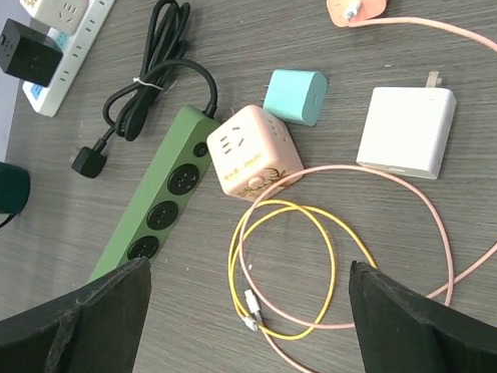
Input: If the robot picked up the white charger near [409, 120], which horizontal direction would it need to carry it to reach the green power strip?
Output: left
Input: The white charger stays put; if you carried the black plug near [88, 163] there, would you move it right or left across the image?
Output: right
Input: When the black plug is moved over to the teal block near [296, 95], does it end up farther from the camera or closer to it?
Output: closer
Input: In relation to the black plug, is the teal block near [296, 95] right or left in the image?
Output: right
